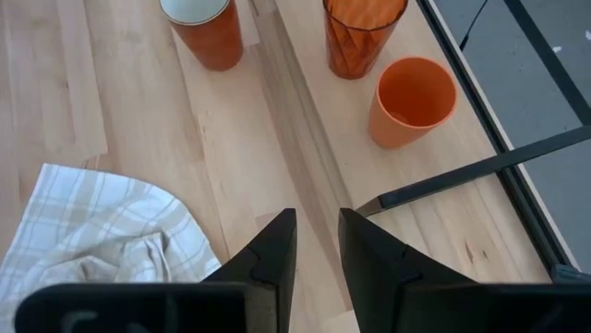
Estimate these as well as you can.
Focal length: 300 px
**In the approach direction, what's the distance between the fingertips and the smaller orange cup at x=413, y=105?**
27.1 cm along the approach axis.

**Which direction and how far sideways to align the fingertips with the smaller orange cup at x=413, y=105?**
Probably 13.4 cm right.

